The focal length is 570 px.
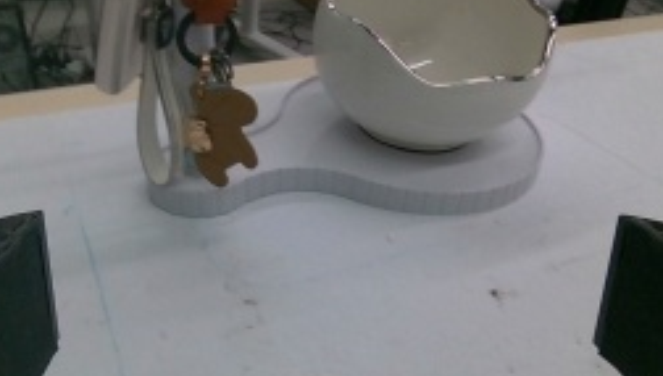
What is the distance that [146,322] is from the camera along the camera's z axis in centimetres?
23.5

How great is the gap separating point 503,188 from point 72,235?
234 millimetres

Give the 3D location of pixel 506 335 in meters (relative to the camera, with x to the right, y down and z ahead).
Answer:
(0.075, 0.064, 0.255)

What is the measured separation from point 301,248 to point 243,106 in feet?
0.253

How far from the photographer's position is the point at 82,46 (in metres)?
1.996

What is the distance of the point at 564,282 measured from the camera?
0.288 m

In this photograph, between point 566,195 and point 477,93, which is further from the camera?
point 566,195

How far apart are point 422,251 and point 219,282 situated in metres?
0.104

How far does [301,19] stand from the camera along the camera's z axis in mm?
2523

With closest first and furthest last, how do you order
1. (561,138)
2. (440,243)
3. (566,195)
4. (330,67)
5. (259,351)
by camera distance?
1. (259,351)
2. (440,243)
3. (330,67)
4. (566,195)
5. (561,138)

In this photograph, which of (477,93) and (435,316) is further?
(477,93)

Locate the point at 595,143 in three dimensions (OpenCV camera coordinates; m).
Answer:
(0.179, -0.030, 0.414)

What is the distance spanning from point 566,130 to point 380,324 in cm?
24.6

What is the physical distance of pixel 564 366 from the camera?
0.244m

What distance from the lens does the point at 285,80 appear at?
488 millimetres

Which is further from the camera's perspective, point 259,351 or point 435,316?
point 435,316

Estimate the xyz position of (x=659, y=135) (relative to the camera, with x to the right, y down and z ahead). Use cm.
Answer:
(23.1, -3.7, 43.3)

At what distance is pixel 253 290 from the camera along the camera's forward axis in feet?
0.850

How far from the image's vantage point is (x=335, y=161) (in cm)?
33.2

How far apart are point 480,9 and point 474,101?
97 millimetres

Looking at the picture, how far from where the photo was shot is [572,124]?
1.421ft

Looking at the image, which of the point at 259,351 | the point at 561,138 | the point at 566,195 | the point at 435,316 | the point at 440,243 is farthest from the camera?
the point at 561,138

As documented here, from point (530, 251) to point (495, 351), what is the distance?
0.076 meters
